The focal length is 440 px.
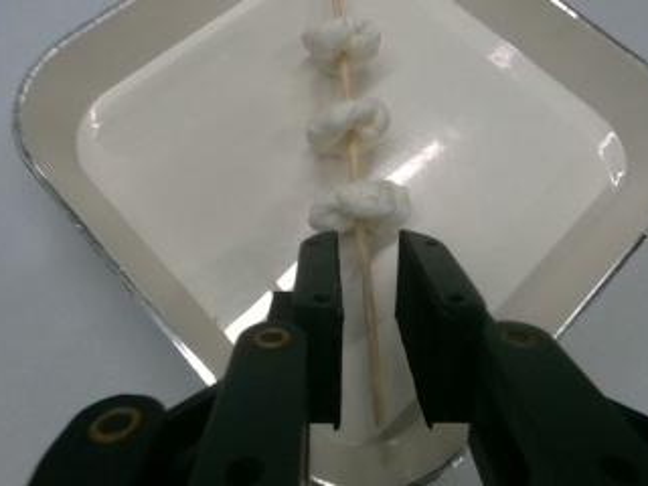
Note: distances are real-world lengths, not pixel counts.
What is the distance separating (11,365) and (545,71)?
184mm

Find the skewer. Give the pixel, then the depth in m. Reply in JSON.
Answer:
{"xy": [365, 294], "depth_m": 0.122}

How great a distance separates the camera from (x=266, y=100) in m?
0.141

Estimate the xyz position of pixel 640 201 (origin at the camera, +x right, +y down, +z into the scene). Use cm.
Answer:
(9.2, -1.2, 12.7)

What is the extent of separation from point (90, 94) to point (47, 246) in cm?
4.8

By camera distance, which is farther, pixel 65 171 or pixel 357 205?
pixel 65 171

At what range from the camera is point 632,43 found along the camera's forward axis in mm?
159

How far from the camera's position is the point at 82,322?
118 millimetres

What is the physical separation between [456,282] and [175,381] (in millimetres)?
79

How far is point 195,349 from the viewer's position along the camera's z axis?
10.1cm

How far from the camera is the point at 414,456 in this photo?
102 millimetres

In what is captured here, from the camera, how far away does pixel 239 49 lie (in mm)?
147

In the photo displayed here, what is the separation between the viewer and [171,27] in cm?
14.1

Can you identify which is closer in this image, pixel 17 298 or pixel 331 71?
pixel 17 298

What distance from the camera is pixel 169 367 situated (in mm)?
115

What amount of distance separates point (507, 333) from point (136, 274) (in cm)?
8.6

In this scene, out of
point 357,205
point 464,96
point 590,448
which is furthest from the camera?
point 464,96

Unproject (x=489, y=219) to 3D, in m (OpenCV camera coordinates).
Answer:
(0.049, -0.007, 0.131)
